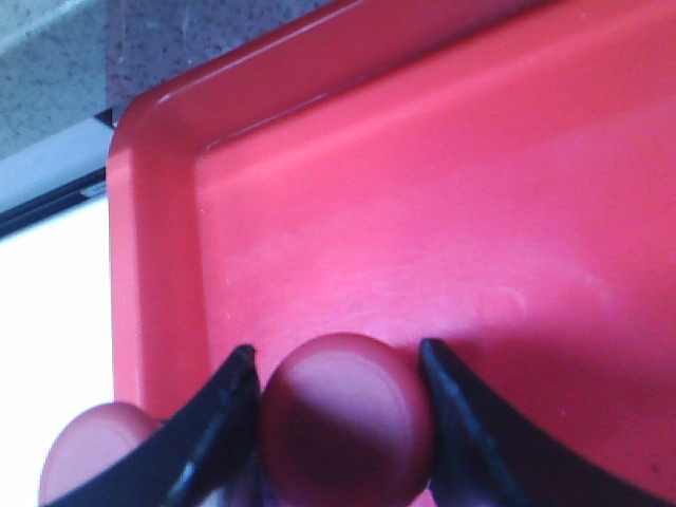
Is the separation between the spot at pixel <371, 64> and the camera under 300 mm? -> yes
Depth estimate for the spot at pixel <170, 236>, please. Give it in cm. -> 21.9 cm
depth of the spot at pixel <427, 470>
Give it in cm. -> 9.5 cm
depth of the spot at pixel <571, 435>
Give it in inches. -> 6.1 in
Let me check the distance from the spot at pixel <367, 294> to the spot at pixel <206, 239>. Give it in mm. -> 79 mm
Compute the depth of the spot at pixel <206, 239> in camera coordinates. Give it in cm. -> 22.7 cm
